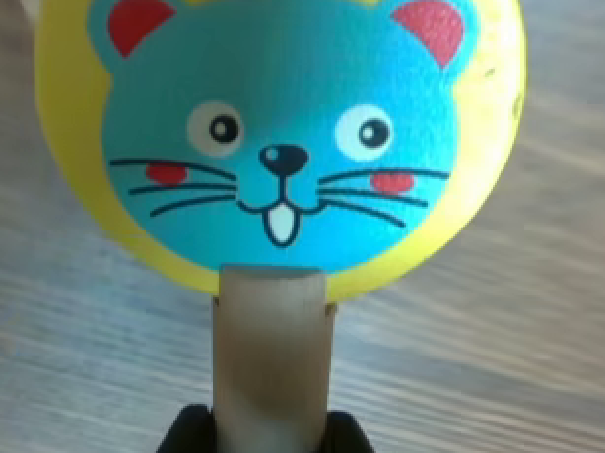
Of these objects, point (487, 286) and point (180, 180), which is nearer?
point (180, 180)

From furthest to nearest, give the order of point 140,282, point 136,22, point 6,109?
point 140,282, point 6,109, point 136,22

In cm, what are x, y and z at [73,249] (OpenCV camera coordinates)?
(-5.5, 0.5, 15.2)

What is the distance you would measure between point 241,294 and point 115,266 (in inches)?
3.63

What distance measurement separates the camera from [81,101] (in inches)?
2.48

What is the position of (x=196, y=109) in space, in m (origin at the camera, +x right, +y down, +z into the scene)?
(-0.011, -0.012, 0.063)

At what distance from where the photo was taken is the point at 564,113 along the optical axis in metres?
0.140

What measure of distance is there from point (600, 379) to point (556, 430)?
20 millimetres

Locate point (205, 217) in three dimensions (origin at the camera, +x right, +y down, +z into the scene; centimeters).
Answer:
(-1.0, -0.1, 6.7)

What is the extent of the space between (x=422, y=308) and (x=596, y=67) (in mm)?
68

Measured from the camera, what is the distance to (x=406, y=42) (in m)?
0.061

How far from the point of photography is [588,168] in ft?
0.480

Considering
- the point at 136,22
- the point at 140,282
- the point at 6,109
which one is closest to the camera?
the point at 136,22

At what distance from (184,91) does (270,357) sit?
0.105 ft

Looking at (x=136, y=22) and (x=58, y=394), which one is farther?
(x=58, y=394)

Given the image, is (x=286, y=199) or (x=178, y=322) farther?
(x=178, y=322)

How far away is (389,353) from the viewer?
0.169 m

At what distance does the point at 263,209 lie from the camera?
6.7 cm

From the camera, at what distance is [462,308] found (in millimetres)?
163

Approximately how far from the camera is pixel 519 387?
0.176m

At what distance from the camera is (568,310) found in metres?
0.164
